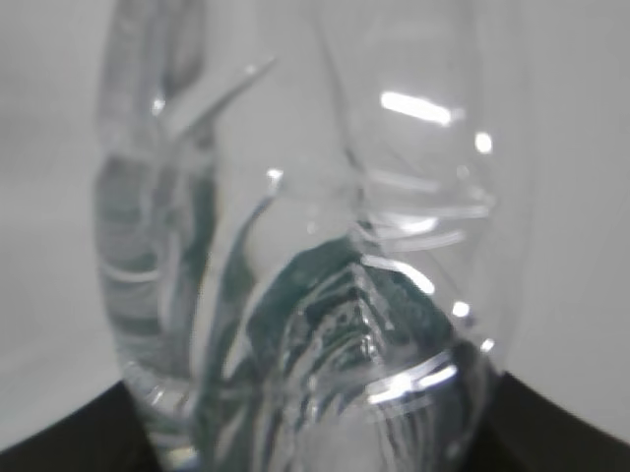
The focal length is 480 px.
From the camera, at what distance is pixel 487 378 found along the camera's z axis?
8.4cm

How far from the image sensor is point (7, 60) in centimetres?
20.8

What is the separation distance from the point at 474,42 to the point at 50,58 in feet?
0.92

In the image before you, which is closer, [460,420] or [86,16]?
[460,420]

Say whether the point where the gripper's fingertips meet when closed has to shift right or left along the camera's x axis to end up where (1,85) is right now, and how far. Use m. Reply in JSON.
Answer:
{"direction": "left", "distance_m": 0.133}

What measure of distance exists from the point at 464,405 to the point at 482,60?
334mm

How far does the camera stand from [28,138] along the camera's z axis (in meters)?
0.22

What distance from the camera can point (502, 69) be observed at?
0.36m

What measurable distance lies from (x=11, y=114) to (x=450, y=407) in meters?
0.21

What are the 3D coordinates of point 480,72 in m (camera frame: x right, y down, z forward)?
(0.122, -0.109, 0.362)

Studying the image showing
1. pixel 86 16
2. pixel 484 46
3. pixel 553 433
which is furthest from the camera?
pixel 484 46

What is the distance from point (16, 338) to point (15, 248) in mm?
40

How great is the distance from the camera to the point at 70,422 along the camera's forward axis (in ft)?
0.23

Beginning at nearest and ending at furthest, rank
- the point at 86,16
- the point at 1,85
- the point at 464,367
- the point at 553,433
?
the point at 553,433 < the point at 464,367 < the point at 1,85 < the point at 86,16

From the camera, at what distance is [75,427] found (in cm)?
6.9

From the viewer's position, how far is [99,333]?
0.847ft

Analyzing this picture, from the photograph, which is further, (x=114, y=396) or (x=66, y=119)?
(x=66, y=119)

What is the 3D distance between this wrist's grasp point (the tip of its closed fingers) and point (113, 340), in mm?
187

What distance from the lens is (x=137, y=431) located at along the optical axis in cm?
6.8

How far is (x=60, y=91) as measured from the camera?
23.3cm

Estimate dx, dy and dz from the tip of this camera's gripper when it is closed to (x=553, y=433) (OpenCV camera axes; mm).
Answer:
(33, 4, -55)

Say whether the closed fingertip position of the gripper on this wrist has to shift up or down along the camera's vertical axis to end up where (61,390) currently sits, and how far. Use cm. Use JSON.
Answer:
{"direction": "down", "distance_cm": 5.8}

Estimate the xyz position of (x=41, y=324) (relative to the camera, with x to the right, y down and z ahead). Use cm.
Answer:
(-12.8, 4.9, 22.7)

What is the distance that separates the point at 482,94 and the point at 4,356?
1.105ft

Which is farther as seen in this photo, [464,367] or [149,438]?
[464,367]

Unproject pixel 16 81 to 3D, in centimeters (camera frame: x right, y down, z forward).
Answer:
(-13.1, -6.0, 21.2)
